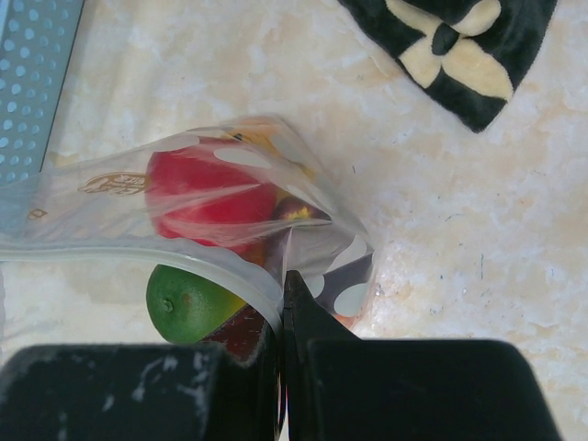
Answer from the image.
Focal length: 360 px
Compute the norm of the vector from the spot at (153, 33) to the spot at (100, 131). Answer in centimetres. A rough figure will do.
11 centimetres
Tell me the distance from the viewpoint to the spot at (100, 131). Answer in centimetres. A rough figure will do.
34 centimetres
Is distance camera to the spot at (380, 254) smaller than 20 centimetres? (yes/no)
no
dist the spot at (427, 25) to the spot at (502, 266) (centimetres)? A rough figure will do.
23 centimetres
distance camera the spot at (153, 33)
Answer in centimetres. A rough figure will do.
33 centimetres
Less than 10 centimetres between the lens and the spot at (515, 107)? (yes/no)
no
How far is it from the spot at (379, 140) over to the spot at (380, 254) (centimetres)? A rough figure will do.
11 centimetres
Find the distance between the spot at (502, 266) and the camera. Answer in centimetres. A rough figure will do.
34 centimetres
